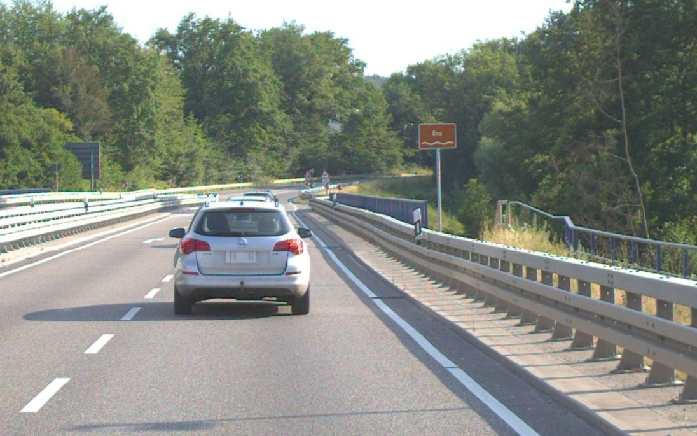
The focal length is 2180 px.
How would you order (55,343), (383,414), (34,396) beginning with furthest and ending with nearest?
(55,343) → (34,396) → (383,414)

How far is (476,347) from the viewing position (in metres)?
23.4

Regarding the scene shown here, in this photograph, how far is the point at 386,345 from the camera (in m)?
24.0

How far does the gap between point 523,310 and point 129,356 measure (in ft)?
21.9

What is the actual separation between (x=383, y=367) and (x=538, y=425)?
539 cm

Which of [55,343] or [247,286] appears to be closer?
[55,343]

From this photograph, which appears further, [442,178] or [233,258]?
[442,178]

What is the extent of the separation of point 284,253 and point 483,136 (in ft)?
87.7

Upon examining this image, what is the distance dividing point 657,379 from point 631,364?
1.37 m

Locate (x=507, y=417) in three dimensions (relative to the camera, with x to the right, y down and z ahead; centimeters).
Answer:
(117, 146, 1616)

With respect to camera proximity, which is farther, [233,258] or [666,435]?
[233,258]

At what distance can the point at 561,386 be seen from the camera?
17949 millimetres

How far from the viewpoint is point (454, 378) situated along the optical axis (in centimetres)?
1964

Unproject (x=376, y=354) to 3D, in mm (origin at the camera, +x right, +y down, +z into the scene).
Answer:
(284, 1401, 22470)

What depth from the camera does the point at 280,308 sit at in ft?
91.3

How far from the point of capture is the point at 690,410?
1570 centimetres

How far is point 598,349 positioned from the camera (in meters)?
20.5

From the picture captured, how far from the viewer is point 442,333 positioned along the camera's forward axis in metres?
25.9

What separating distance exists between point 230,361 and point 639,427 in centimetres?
729

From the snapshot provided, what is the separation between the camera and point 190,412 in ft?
54.1

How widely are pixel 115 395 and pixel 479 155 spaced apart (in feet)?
118

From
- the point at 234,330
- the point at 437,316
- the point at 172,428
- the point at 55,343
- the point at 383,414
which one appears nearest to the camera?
the point at 172,428

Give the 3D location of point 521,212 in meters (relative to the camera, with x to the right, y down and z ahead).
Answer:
(4.41, -0.15, 55.55)
